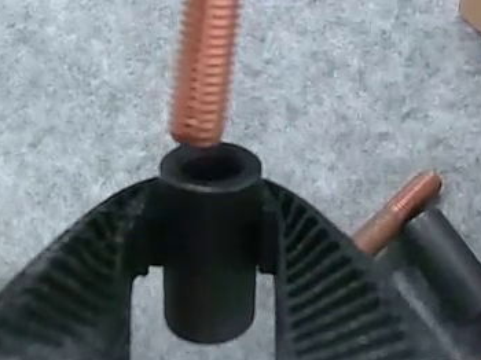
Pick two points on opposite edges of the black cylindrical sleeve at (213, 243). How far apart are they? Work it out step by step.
Physical span: about 2.1 cm
Opposite edges: (155, 243), (261, 243)
Span in the image = 261 - 155 = 106 px
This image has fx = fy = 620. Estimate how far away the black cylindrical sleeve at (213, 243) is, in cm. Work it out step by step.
Depth = focal length * physical span / span in the image = 620 * 2.1 / 106 = 12.3 cm
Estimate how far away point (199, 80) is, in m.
0.115
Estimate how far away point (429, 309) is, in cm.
20.3
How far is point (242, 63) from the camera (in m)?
0.266
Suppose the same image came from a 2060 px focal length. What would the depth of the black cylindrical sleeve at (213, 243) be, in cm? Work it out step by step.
Depth = focal length * physical span / span in the image = 2060 * 2.1 / 106 = 40.8 cm
